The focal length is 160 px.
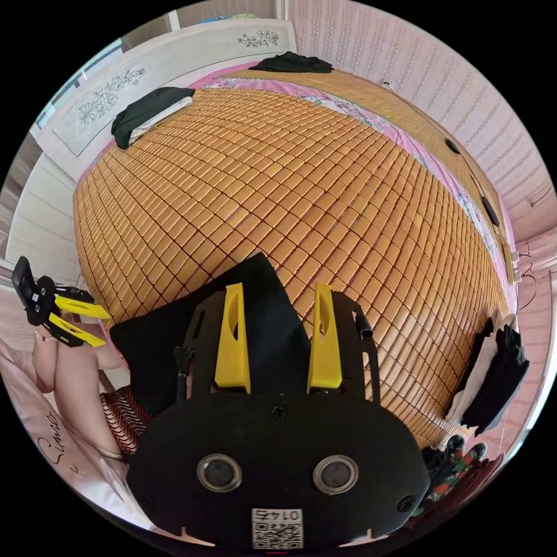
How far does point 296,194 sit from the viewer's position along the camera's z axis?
262 millimetres

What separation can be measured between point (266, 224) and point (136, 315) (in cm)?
28.0

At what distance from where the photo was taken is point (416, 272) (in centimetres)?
23.9

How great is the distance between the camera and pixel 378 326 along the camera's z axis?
0.223m

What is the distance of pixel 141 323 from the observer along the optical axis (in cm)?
20.9

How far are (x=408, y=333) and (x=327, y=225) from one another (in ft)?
0.766

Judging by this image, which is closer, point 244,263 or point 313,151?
point 244,263

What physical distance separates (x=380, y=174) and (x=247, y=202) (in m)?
0.297

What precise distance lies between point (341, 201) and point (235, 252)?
0.682 ft

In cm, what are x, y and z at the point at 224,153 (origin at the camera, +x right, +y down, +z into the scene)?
(-12.3, -29.0, 27.9)

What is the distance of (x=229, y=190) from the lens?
0.262 m

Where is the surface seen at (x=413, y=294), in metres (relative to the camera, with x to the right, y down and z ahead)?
(0.238, 0.017, 0.232)

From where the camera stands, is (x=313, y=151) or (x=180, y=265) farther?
(x=313, y=151)

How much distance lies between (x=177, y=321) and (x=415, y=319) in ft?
1.293

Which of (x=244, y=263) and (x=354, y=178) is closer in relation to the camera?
(x=244, y=263)

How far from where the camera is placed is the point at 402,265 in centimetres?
24.0

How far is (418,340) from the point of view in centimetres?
22.0

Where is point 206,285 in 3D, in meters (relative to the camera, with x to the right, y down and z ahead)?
(-0.109, 0.001, 0.227)

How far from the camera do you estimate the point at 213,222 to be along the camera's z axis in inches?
9.86

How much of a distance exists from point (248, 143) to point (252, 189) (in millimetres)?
152

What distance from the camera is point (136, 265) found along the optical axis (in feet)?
0.769
